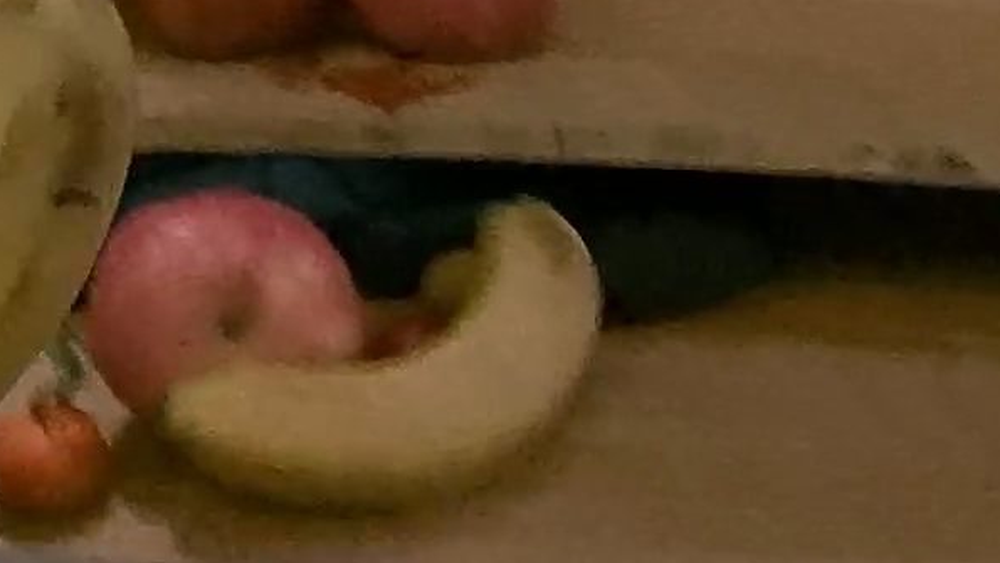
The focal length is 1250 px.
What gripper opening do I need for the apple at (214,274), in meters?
Around 0.042 m, I'd say.
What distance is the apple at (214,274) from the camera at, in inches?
About 11.4 in.
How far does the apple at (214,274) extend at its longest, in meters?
Approximately 0.065 m.
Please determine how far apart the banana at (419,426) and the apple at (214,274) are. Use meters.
Straight line: 0.060 m.
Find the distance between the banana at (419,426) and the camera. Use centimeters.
Estimated at 28.2 cm.
